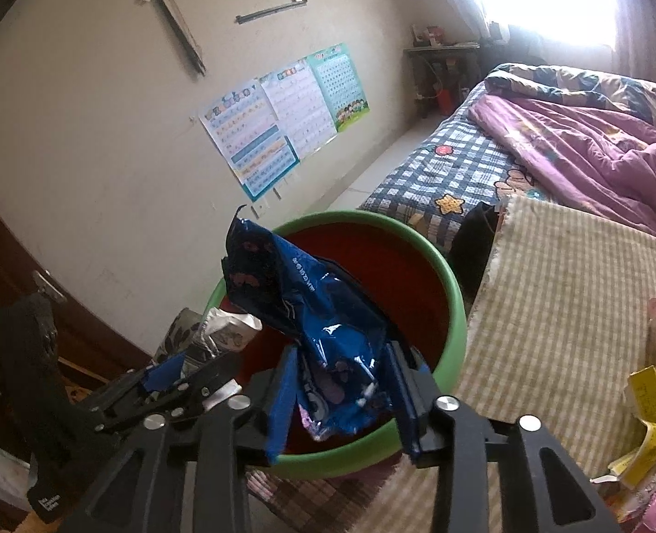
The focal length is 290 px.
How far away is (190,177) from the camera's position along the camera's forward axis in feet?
3.839

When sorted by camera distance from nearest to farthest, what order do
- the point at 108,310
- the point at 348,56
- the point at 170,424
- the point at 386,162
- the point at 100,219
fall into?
the point at 170,424 → the point at 100,219 → the point at 108,310 → the point at 348,56 → the point at 386,162

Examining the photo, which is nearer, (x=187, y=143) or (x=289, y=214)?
(x=187, y=143)

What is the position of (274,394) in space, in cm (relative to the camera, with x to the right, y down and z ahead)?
(-1.7, 3.9, 8.1)

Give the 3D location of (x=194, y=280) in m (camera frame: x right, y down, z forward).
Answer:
(-0.682, 0.065, 1.334)

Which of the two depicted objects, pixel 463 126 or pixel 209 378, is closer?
pixel 209 378

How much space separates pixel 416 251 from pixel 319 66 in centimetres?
173.9

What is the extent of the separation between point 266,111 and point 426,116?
1764mm

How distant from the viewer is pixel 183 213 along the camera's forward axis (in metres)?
1.199

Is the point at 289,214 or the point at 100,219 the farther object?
the point at 289,214

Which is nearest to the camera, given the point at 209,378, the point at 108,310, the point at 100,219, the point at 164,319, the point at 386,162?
the point at 209,378

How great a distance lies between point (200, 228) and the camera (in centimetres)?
128.5

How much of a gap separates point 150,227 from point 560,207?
4.505 ft

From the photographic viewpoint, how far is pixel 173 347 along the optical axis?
2.770ft

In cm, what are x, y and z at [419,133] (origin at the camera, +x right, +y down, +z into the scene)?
(77.4, -115.5, 218.0)

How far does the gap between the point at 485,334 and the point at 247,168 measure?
55.48 inches

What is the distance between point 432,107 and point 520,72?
1308mm

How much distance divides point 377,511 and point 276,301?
0.169 metres

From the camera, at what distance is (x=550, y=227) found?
0.244 m

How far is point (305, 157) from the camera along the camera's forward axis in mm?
1621

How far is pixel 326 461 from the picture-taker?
131 millimetres

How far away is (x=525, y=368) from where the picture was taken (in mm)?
173

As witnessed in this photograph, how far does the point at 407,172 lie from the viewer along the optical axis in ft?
3.126
